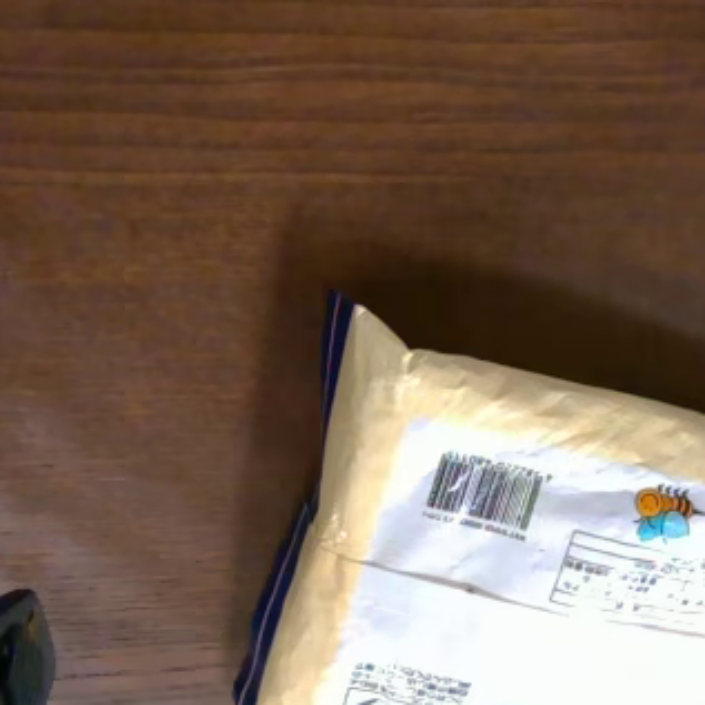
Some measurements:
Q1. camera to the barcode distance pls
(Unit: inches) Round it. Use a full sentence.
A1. Along the camera's viewing axis, the barcode is 7 in out.

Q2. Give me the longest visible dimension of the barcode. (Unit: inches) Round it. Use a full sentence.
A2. The length of the barcode is about 1 in.

